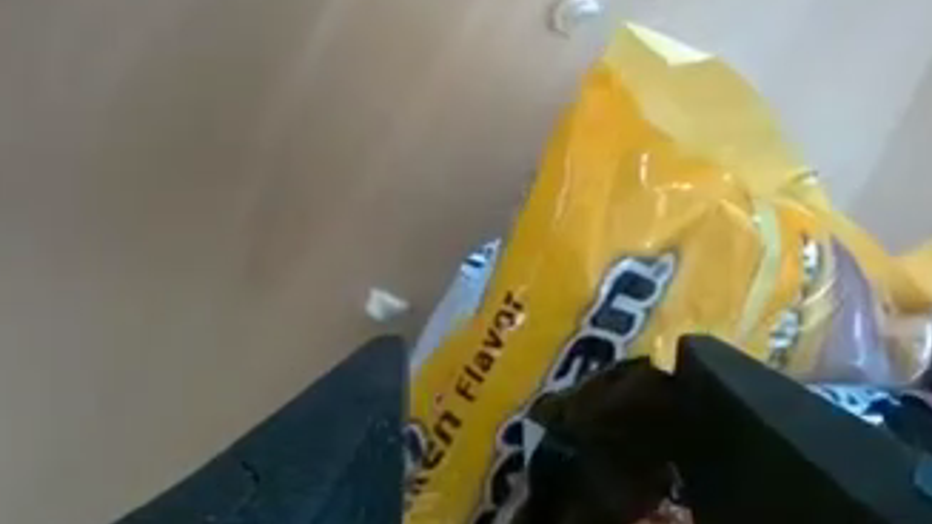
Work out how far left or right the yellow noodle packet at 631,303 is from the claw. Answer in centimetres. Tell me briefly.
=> Should be 1.1 centimetres right.
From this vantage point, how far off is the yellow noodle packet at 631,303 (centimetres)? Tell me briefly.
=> That's 10.7 centimetres.
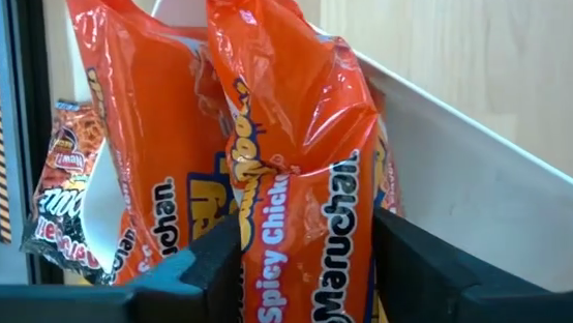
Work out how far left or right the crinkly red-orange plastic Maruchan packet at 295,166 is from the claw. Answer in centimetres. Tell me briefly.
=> Should be 0.5 centimetres left.
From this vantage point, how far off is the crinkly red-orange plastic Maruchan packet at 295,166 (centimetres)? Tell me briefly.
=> That's 8.6 centimetres.
